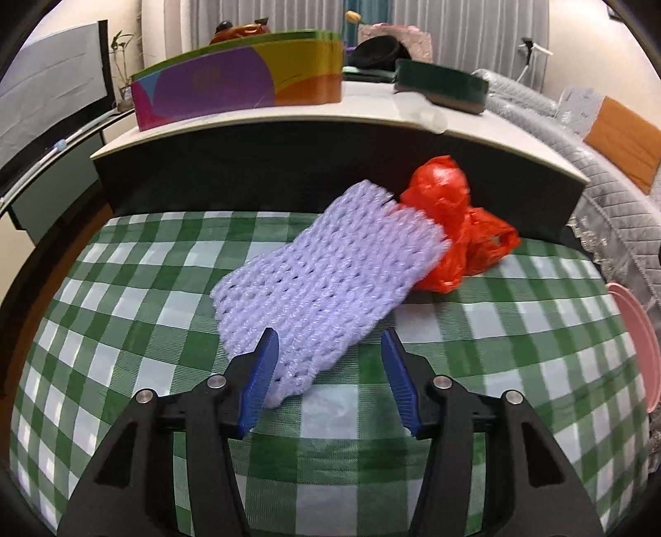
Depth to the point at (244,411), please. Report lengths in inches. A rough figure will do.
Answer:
3 in
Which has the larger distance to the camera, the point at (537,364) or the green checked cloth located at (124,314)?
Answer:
the green checked cloth located at (124,314)
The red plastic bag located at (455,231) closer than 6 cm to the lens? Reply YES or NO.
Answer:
NO
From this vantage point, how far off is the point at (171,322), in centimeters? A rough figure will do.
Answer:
16 cm
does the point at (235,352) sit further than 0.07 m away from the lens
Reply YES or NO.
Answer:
YES
